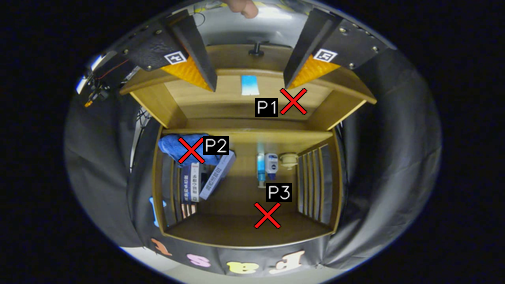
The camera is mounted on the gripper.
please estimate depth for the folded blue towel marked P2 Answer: 343 millimeters
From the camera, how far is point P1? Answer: 419 millimeters
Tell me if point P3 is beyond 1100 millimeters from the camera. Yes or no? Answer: no
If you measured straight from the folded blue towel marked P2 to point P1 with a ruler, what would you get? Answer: 377 millimeters
